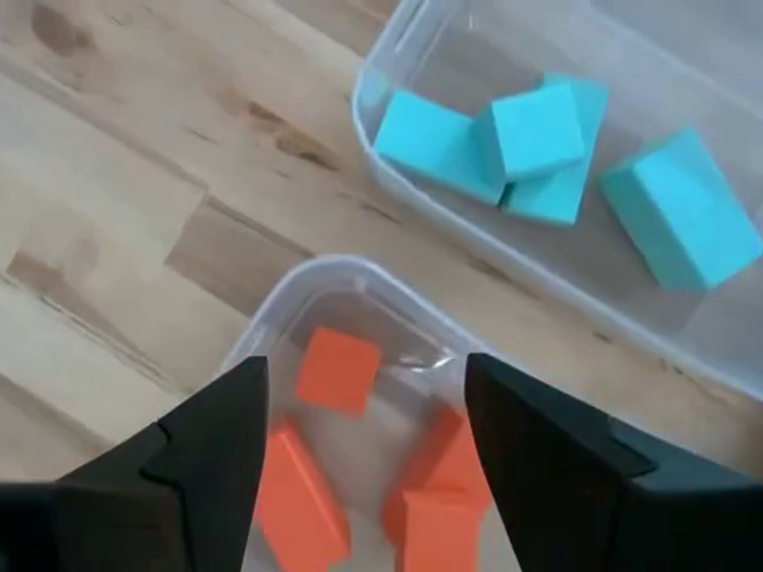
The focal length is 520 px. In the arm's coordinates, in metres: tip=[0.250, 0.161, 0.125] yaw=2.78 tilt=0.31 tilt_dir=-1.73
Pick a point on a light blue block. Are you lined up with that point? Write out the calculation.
Light blue block: pixel (426, 142)
Where the gripper would land: (366, 310)
Error right in the image ≈ 0.026 m
Error up in the image ≈ 0.075 m
Image right, in the arm's axes = (cos(yaw), sin(yaw)) = (cos(2.78), sin(2.78)) = (-0.935, 0.354)
Image up, in the arm's axes = (-sin(yaw), cos(yaw)) = (-0.354, -0.935)
Move = error right × image right + error up × image up = 0.026 × (-0.935, 0.354) + 0.075 × (-0.354, -0.935) = (-0.051, -0.061) m
Goal = tip + move = (0.250, 0.161) + (-0.051, -0.061) = (0.199, 0.100) m
Distance to move = √((-0.051)² + (-0.061)²) = 0.080 m
Lined up (within 0.02 m)? 0.080 ≥ 0.02, so no
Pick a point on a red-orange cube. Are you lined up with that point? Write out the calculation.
Red-orange cube: pixel (340, 363)
Where the gripper would land: (366, 310)
Error right in the image ≈ -0.010 m
Error up in the image ≈ -0.018 m
Image right, in the arm's axes = (cos(yaw), sin(yaw)) = (cos(2.78), sin(2.78)) = (-0.935, 0.354)
Image up, in the arm's axes = (-sin(yaw), cos(yaw)) = (-0.354, -0.935)
Move = error right × image right + error up × image up = -0.010 × (-0.935, 0.354) + (-0.018) × (-0.354, -0.935) = (0.016, 0.013) m
Goal = tip + move = (0.250, 0.161) + (0.016, 0.013) = (0.266, 0.174) m
Distance to move = √(0.016² + 0.013²) = 0.021 m
Lined up (within 0.02 m)? 0.021 ≥ 0.02, so no
